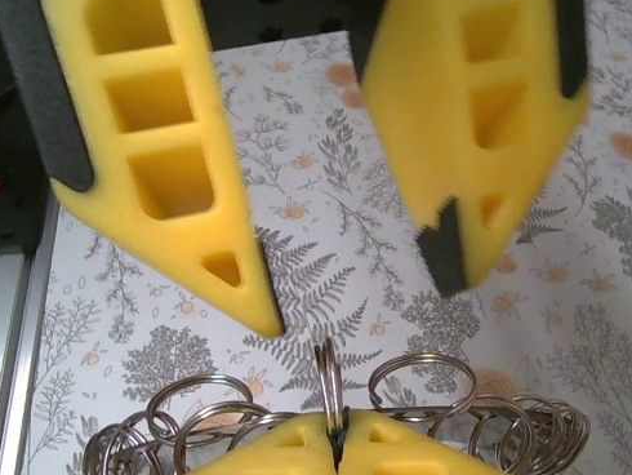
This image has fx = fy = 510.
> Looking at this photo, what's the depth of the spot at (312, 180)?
Roughly 0.455 m from the viewpoint.
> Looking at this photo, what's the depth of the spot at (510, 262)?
Roughly 0.415 m from the viewpoint.
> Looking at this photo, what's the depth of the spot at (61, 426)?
Roughly 0.322 m from the viewpoint.
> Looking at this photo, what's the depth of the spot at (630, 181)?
Roughly 0.479 m from the viewpoint.
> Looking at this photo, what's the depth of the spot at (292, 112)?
Roughly 0.505 m from the viewpoint.
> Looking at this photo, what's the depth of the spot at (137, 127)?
Roughly 0.080 m from the viewpoint.
